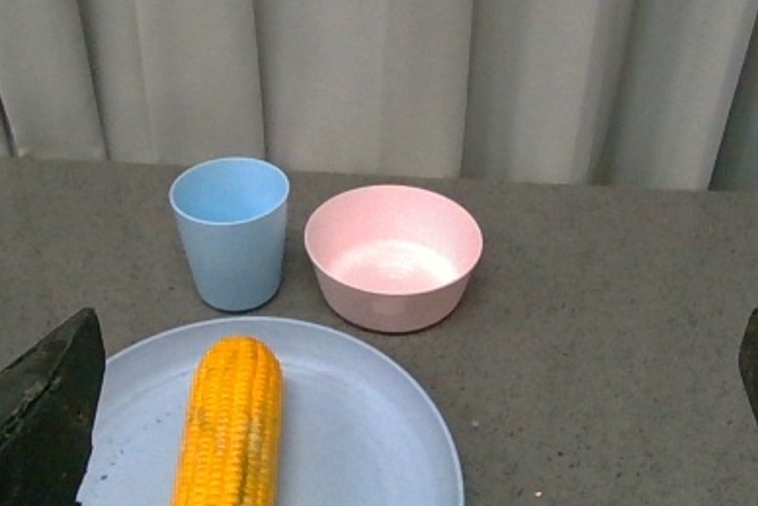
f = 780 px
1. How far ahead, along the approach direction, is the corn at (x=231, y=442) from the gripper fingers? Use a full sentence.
The remaining forward travel before the fingers are even with the corn at (x=231, y=442) is 6.9 in.
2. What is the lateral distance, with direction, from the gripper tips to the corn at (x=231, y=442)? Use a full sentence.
The left-right offset of the corn at (x=231, y=442) with respect to the end effector is 2.4 in left.
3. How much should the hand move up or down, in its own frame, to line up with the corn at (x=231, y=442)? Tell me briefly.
Move the gripper 9.2 in down.
